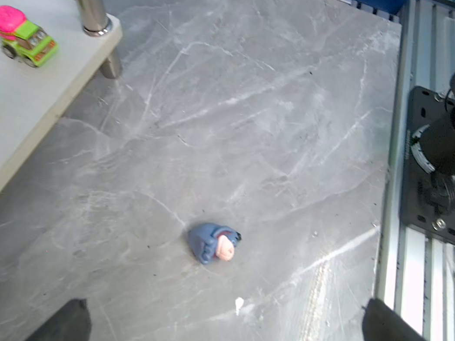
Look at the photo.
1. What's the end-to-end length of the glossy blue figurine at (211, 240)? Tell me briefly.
around 4.8 centimeters
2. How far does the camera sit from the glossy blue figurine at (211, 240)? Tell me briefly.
About 26.4 centimeters.
